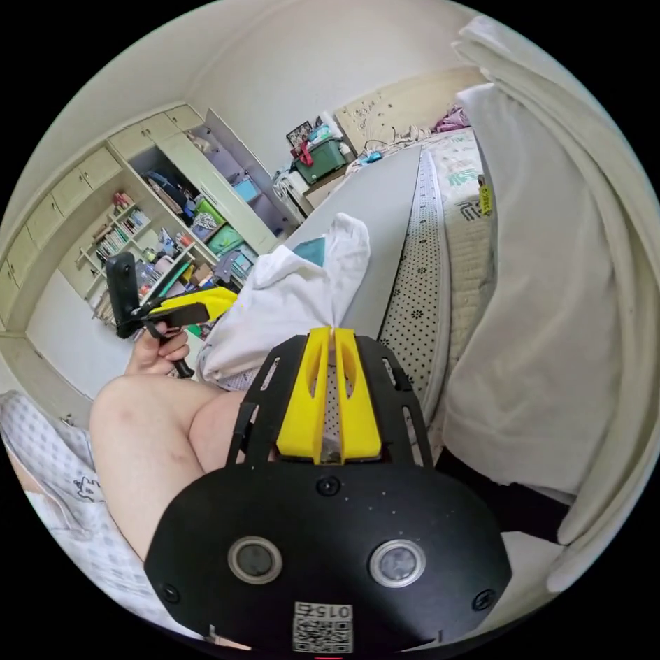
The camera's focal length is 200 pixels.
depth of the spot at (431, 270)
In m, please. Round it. 0.2 m
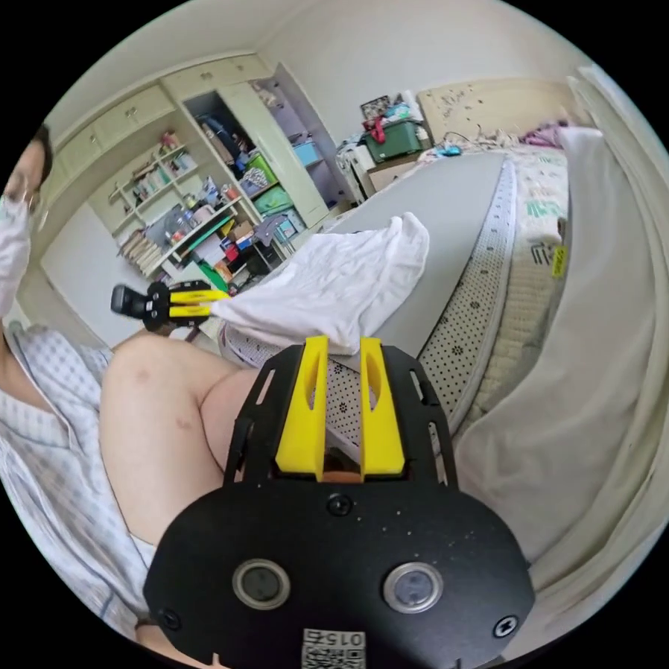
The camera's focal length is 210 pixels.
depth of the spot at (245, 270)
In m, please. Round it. 2.3 m
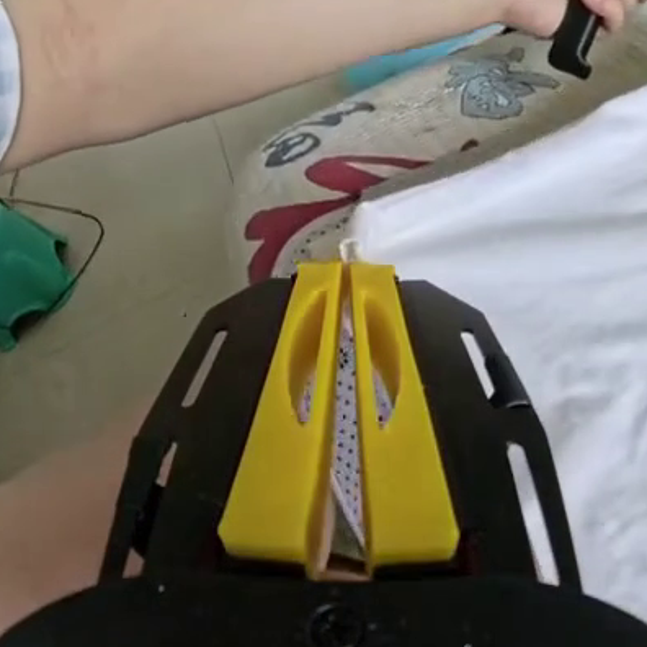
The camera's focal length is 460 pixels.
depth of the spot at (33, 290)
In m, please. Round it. 1.2 m
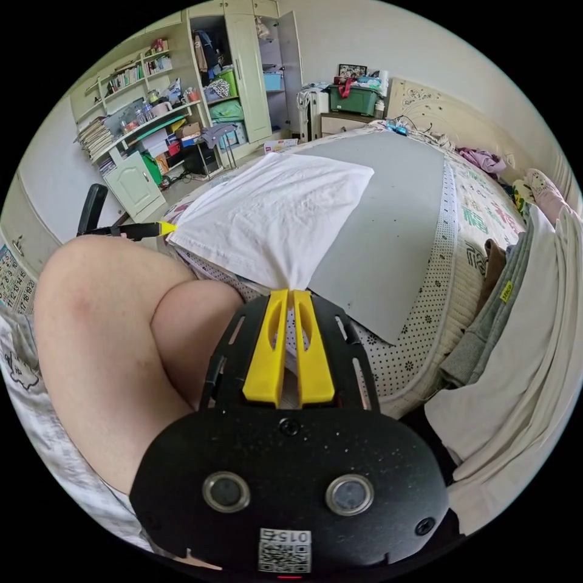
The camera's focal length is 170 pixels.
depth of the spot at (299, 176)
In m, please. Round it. 0.3 m
